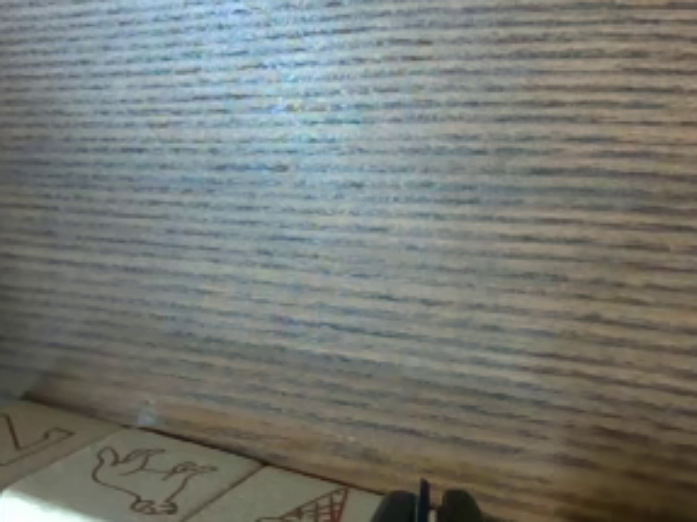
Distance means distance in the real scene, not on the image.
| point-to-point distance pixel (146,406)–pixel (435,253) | 6.5 cm. |
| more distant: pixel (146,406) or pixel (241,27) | Pixel (146,406). |
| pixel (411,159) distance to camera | 11.8 cm. |
